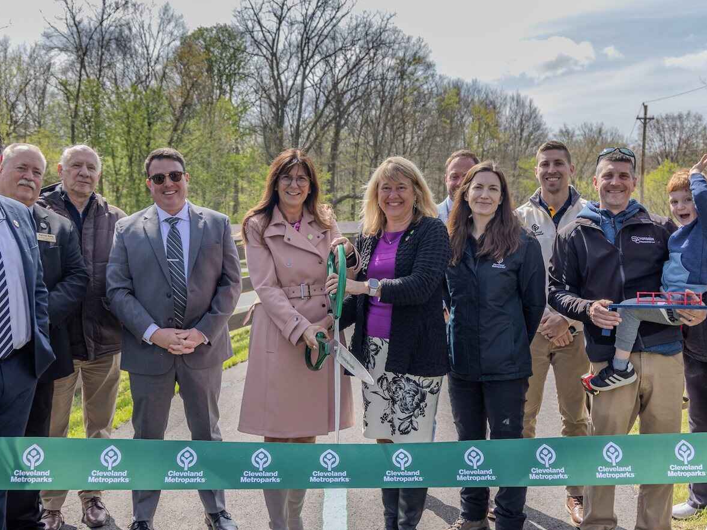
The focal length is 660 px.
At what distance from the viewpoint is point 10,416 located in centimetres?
325

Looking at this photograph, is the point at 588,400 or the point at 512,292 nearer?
the point at 512,292

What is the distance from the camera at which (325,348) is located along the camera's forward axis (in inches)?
145

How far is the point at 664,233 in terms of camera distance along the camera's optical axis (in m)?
3.75

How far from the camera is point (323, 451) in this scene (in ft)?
9.58

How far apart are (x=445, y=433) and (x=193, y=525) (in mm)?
2698

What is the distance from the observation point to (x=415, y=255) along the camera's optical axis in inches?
143

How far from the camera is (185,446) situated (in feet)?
9.50

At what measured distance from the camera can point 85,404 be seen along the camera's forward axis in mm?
4597

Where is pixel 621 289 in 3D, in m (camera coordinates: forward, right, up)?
(3.70, 1.50, -0.14)

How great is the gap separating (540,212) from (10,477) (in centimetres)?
372

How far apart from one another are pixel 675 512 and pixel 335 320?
2.77m

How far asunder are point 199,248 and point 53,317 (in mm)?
957

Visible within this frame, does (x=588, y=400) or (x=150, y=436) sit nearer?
(x=150, y=436)

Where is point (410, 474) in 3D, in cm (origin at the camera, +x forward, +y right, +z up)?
(296, 26, -95)

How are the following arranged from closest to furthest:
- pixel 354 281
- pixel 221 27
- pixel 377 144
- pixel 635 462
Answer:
pixel 635 462 → pixel 354 281 → pixel 221 27 → pixel 377 144

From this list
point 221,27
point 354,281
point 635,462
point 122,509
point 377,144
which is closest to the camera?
point 635,462

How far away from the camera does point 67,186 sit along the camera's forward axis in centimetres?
443

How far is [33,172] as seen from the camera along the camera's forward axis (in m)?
4.24

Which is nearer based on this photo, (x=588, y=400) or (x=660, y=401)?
(x=660, y=401)

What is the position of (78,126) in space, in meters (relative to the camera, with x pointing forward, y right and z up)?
(31.90, -13.36, 6.71)

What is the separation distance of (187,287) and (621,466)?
260 cm

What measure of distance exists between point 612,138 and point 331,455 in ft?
199
